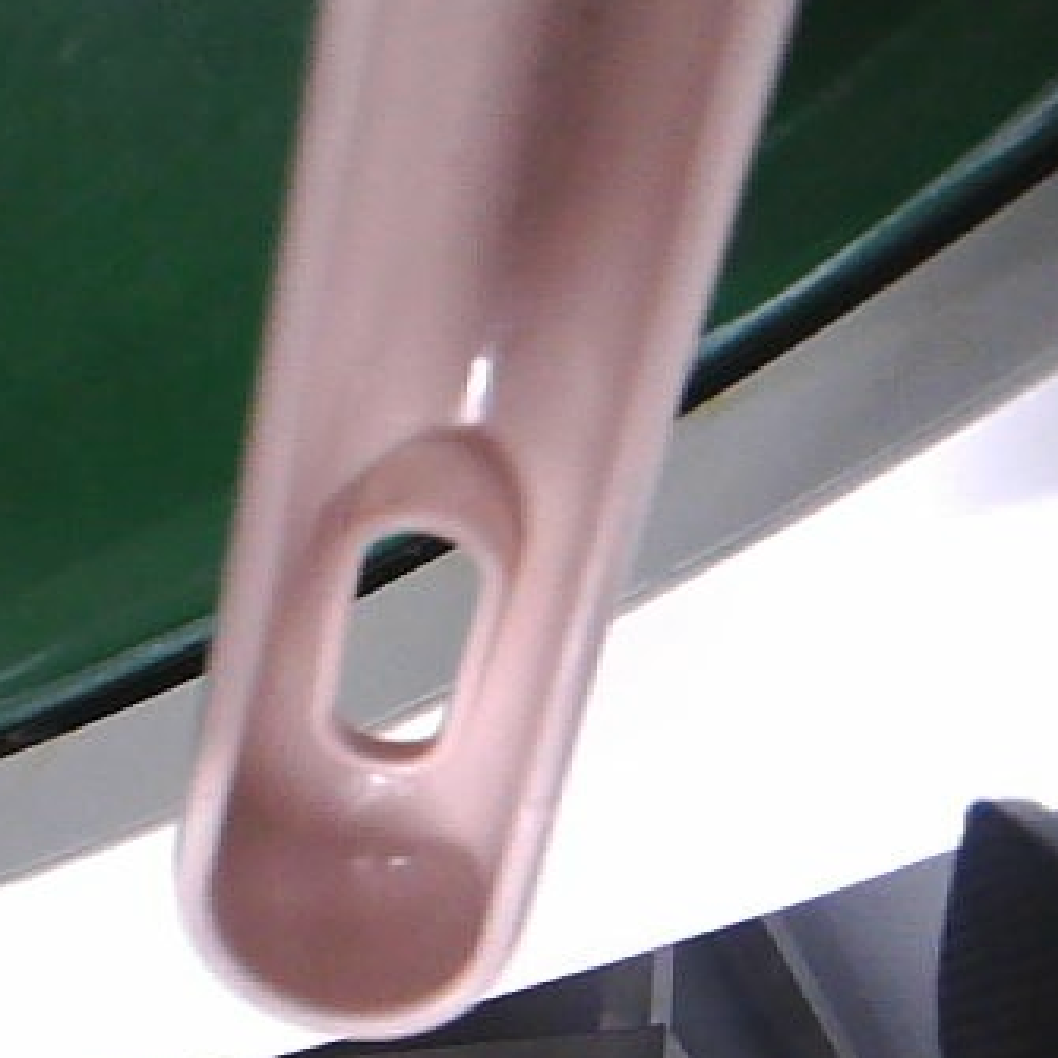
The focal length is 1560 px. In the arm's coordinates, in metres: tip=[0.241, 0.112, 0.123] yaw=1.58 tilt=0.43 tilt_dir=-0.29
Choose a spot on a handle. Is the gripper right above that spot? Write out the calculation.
Handle: pixel (554, 11)
Where the gripper would land: (477, 722)
Offset right in the image ≈ 0.001 m
Offset up in the image ≈ 0.054 m
Image right, in the arm's axes = (cos(yaw), sin(yaw)) = (cos(1.58), sin(1.58)) = (-0.009, 1.000)
Image up, in the arm's axes = (-sin(yaw), cos(yaw)) = (-1.000, -0.009)
Move = offset right × image right + offset up × image up = 0.001 × (-0.009, 1.000) + 0.054 × (-1.000, -0.009) = (-0.054, 0.001) m
Target = tip + move = (0.241, 0.112) + (-0.054, 0.001) = (0.187, 0.113) m
Distance to move = √((-0.054)² + 0.001²) = 0.054 m
Lined up (within 0.02 m)? 0.054 ≥ 0.02, so no
